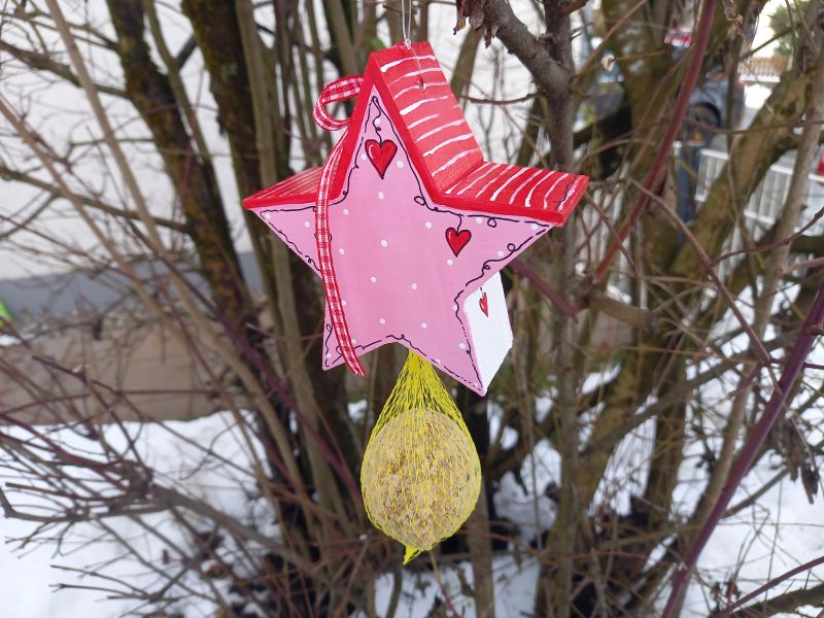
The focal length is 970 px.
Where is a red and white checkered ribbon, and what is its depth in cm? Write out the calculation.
Position in the image: (322, 215)
Endpoints: (331, 83), (353, 372)
Span in the image = √((353 - 331)² + (372 - 83)²) = 290 px
Physical span ≈ 14.9 cm
Depth = focal length · physical span / span in the image = 970 · 14.9 / 290 = 49.8 cm
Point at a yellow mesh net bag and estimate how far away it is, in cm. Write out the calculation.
Position in the image: (420, 464)
Endpoints: (414, 556), (420, 358)
Span in the image = √((420 - 414)² + (556 - 358)²) = 198 px
Physical span ≈ 11.1 cm
Depth = focal length · physical span / span in the image = 970 · 11.1 / 198 = 54.4 cm
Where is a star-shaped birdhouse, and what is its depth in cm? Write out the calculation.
Position in the image: (419, 221)
Endpoints: (379, 52), (456, 379)
Span in the image = √((456 - 379)² + (379 - 52)²) = 336 px
Physical span ≈ 16.7 cm
Depth = focal length · physical span / span in the image = 970 · 16.7 / 336 = 48.2 cm
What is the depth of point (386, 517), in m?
0.546
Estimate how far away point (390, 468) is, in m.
0.550
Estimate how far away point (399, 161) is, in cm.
46.7
